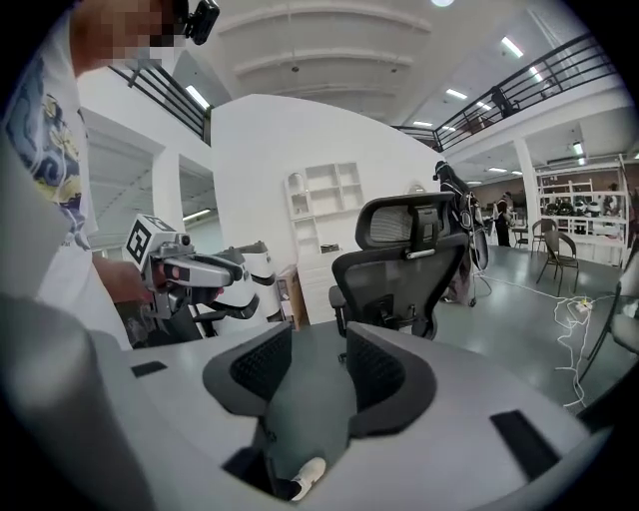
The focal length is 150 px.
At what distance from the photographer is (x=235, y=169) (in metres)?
1.91

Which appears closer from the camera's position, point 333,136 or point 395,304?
point 395,304

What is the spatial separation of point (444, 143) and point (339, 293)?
593.2 centimetres

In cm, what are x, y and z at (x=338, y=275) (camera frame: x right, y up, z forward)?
(5.8, -7.8, 48.0)

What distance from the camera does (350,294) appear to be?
0.53 meters

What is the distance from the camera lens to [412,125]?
4.37 m

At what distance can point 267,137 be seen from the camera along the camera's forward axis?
1860 mm

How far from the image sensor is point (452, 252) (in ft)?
1.47

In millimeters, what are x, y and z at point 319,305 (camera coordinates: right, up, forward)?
(-22, -608, 1632)

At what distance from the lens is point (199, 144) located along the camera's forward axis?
1.54 metres

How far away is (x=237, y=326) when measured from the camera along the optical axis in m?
0.85

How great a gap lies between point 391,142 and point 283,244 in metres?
2.34

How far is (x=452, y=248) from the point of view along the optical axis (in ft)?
1.31

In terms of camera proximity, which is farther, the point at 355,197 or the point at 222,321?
the point at 355,197

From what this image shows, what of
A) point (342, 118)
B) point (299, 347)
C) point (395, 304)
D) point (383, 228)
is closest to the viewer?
point (383, 228)

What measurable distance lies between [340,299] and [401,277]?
42.3 cm

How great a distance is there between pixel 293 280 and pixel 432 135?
6068 mm

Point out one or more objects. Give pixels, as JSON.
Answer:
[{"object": "chair", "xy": [404, 262]}]
